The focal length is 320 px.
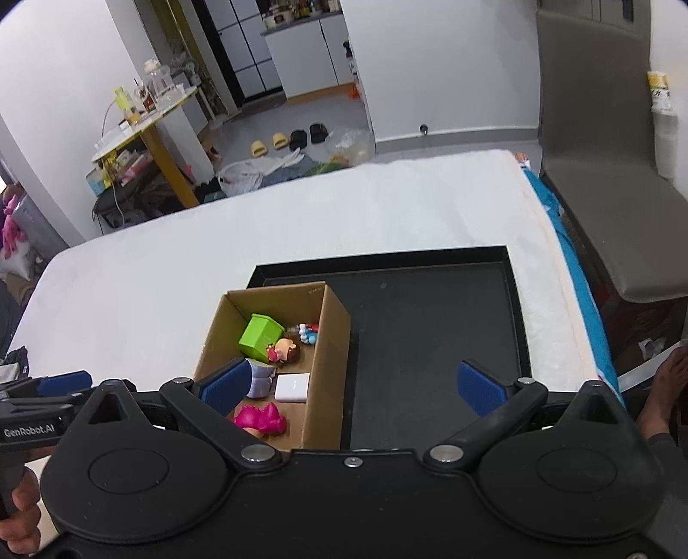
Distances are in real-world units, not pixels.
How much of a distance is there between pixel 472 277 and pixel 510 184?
0.822ft

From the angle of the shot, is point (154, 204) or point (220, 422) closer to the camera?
point (220, 422)

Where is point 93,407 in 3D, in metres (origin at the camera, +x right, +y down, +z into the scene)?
(-0.072, 0.035, 0.062)

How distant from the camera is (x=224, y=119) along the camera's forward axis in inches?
111.18

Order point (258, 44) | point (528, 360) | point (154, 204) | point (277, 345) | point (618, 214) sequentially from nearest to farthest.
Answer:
1. point (528, 360)
2. point (277, 345)
3. point (618, 214)
4. point (154, 204)
5. point (258, 44)

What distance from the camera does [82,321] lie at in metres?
0.651

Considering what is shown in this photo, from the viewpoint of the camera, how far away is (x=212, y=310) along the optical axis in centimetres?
54.7

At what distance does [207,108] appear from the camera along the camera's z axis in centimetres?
272.3

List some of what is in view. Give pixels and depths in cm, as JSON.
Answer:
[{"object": "pink dinosaur", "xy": [260, 418], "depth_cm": 34.8}, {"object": "black tray", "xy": [430, 318], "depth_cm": 43.3}, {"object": "white table", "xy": [150, 275], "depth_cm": 67.6}, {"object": "green block", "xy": [259, 336], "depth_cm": 40.9}, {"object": "open cardboard box", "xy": [331, 344], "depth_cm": 35.4}, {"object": "lilac toy", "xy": [260, 380], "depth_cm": 38.5}]

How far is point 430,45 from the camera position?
3.759 ft

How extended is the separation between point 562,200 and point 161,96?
1395mm

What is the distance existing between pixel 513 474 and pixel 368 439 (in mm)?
335

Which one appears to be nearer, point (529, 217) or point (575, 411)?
point (575, 411)

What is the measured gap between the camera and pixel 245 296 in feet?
1.366

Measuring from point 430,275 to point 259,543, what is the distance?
46.7 centimetres

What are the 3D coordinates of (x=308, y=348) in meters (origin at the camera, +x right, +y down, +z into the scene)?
(-0.062, 0.090, 0.433)

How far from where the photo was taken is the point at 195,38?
7.517 feet

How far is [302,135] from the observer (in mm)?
1897
